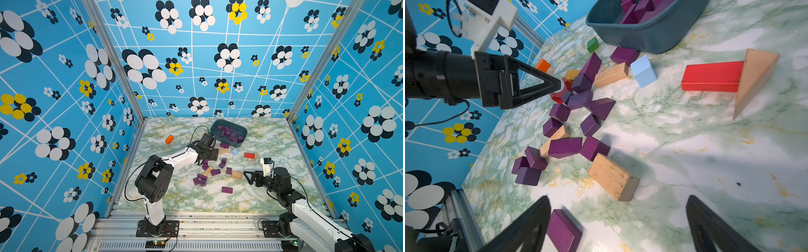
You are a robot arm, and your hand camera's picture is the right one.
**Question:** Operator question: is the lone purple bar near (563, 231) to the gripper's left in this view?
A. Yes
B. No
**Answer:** A. Yes

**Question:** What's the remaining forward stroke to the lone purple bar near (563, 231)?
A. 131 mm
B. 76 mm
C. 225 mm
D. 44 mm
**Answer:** D. 44 mm

